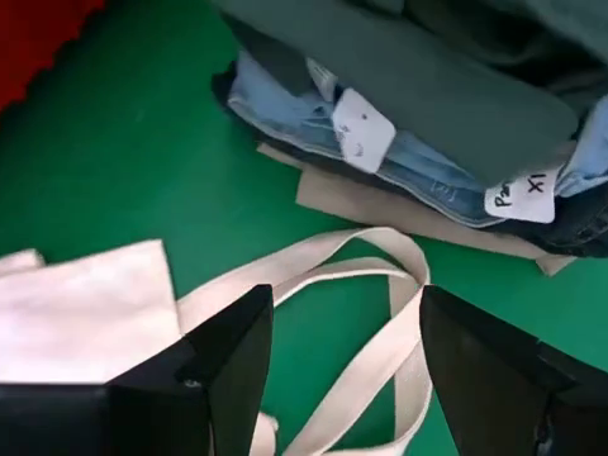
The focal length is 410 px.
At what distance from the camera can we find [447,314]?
85 mm

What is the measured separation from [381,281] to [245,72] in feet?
0.525

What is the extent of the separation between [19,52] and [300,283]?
9.53 inches

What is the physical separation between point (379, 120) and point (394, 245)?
112mm

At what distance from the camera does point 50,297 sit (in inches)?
9.56

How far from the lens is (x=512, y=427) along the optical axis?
0.063m

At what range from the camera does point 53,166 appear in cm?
28.9

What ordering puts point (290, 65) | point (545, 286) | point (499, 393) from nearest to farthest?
point (499, 393) < point (290, 65) < point (545, 286)

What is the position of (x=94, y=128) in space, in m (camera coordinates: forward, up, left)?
(0.299, 0.074, 0.155)

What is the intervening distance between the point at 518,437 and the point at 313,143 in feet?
0.660

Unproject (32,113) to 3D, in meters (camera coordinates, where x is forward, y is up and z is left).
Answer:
(0.299, 0.085, 0.202)

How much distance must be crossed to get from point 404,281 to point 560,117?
0.492 feet

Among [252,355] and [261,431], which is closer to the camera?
[252,355]

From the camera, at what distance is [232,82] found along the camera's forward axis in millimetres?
253

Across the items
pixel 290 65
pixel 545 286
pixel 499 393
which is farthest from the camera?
pixel 545 286

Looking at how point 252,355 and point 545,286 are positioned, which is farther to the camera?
point 545,286

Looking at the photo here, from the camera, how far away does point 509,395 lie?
0.207 feet

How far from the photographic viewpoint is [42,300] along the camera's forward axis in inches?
9.51

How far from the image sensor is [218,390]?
6.1 cm

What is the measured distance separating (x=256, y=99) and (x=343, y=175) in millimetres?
78

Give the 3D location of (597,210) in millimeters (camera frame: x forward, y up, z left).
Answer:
(225, 9, -160)

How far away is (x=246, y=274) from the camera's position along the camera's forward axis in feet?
0.900

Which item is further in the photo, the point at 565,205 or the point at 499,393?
the point at 565,205
